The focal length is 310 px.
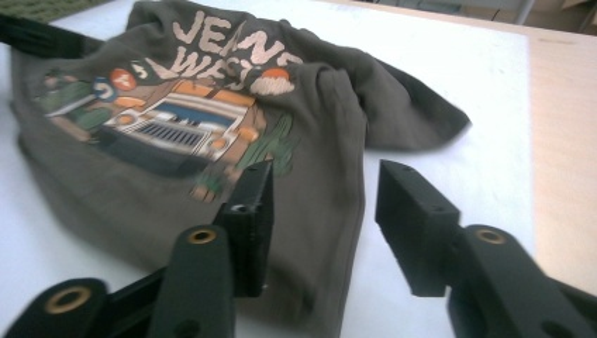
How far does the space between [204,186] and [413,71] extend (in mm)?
240

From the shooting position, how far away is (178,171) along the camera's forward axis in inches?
8.48

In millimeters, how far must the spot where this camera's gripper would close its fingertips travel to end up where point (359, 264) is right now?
77

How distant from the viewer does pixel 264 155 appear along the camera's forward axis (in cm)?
22.4

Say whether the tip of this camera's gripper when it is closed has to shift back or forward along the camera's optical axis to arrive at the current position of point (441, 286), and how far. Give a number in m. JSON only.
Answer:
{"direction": "back", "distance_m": 0.036}

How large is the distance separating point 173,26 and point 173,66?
44 millimetres

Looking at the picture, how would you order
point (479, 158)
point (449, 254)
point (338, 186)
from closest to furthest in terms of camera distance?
point (449, 254) → point (338, 186) → point (479, 158)

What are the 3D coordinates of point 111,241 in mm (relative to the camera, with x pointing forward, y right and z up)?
(179, -110, -43)

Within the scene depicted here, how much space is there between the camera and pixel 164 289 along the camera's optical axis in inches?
2.11

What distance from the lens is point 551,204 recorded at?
199 millimetres

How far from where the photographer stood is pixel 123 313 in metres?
0.060

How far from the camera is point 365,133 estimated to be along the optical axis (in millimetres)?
229

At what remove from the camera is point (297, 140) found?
23.4 cm

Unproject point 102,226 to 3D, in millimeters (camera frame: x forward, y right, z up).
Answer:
(184, -119, -35)

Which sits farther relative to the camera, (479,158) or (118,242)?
(479,158)

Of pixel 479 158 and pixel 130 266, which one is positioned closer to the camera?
pixel 130 266

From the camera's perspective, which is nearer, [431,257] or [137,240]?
[431,257]

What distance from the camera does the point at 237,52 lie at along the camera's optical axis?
0.972 feet

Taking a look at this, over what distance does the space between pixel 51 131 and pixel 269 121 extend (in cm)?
17.3

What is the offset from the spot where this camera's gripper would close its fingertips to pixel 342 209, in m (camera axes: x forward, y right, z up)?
(0.075, 0.018, -0.018)

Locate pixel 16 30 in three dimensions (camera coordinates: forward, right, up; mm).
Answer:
(234, -217, 106)

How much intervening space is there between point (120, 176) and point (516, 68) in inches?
15.15

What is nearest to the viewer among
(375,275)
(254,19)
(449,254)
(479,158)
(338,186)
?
(449,254)

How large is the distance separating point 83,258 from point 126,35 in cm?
22.7

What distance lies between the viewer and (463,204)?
196mm

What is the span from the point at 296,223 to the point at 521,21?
1.811 meters

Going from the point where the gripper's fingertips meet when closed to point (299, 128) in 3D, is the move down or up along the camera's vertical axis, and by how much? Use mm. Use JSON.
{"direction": "up", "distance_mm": 38}
